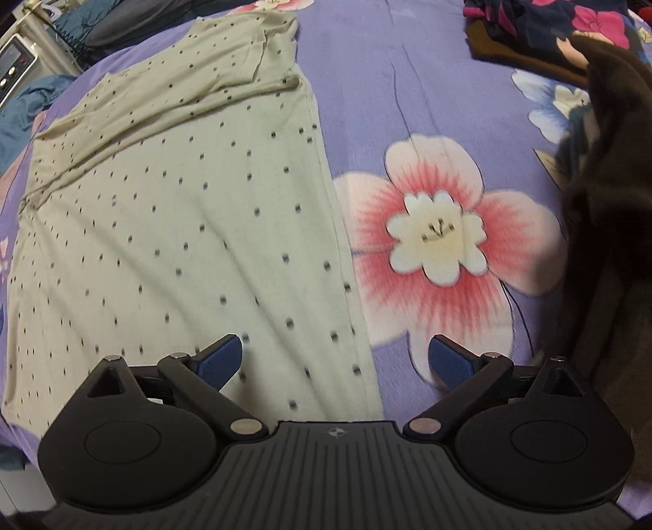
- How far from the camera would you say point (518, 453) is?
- 4.3 cm
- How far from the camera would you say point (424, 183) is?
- 19.0 cm
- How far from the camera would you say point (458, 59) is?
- 22.4 cm
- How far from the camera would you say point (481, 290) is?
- 15.9 cm
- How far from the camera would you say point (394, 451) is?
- 5.0 cm
